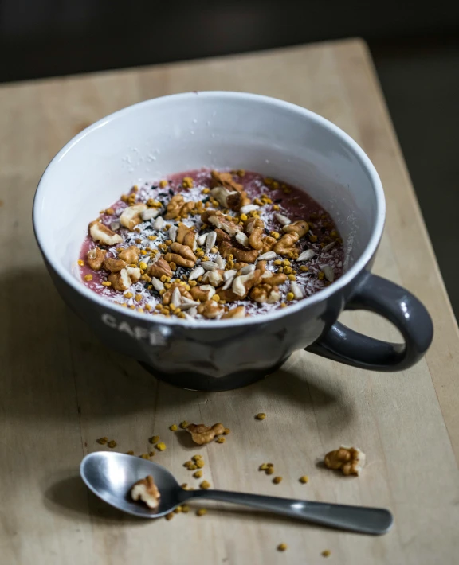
The spot at (235,266) or the mug rim seen at (219,322), farther from camera? The spot at (235,266)
Give me the direct distance from the scattered nut on table seen at (346,460) to the mug rim seen at (219,322). About 7.9 cm
Would you say the scattered nut on table seen at (346,460) sits under 96 cm away from the camera? Yes
What's the camera depth reading for the spot at (429,282)? About 50.1 cm
